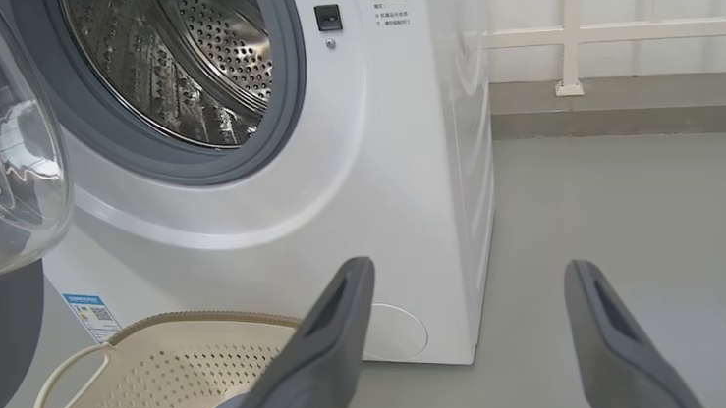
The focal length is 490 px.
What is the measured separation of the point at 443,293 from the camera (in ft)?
1.774

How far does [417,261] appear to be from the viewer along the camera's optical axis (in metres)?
0.526

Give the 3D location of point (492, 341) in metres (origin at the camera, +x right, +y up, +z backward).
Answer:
(0.176, -0.190, -0.648)

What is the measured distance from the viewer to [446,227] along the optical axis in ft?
1.602

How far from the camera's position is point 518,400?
0.564 metres

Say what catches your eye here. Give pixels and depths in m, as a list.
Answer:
- basket (120, 389): 0.624 m

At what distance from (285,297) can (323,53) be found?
0.307m

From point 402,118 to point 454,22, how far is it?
111 millimetres

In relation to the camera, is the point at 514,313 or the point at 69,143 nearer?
the point at 69,143

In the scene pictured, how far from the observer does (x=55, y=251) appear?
2.246 feet

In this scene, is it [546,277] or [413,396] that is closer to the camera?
[413,396]

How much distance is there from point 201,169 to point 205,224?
74 millimetres

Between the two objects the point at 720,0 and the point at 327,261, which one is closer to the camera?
the point at 327,261

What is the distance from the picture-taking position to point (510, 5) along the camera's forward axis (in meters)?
1.110

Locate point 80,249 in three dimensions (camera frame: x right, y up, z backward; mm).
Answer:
(-348, -57, -668)

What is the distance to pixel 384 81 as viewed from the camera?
0.423 metres

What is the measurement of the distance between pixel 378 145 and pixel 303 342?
0.390 metres

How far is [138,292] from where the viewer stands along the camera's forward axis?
0.688 meters
